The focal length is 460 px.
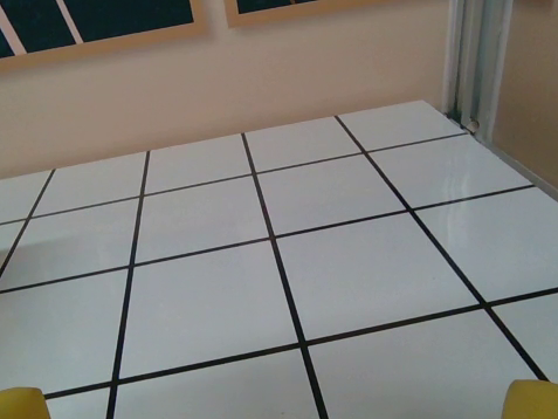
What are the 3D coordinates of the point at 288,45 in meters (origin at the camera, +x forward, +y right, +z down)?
(0.467, 0.009, -0.162)

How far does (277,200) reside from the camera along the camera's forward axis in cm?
36.6

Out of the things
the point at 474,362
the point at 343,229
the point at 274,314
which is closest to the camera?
the point at 474,362

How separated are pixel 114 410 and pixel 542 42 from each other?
1.447ft

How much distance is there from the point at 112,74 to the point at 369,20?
0.842ft

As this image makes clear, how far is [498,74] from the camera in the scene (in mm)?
476

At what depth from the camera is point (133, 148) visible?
1.602ft

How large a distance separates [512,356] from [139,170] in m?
0.351

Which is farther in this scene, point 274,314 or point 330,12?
point 330,12

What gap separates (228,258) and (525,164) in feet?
1.034

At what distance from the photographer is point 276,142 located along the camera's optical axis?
1.509ft

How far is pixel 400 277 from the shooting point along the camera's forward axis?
0.274 metres

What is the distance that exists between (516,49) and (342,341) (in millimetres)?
358

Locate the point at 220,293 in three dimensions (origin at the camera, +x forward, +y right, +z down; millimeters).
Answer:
(281, -36, 52)

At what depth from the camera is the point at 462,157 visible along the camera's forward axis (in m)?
0.389

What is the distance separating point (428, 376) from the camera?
0.214 meters

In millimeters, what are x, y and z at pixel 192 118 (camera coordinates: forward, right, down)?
(484, -90, -94)

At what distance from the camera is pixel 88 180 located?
0.440 m

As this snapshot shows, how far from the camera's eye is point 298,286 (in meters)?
0.278

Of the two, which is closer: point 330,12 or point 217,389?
point 217,389

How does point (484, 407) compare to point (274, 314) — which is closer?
point (484, 407)

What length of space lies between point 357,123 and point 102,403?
355 mm

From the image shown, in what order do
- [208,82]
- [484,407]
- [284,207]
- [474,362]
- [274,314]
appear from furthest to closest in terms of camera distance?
[208,82] > [284,207] > [274,314] > [474,362] > [484,407]
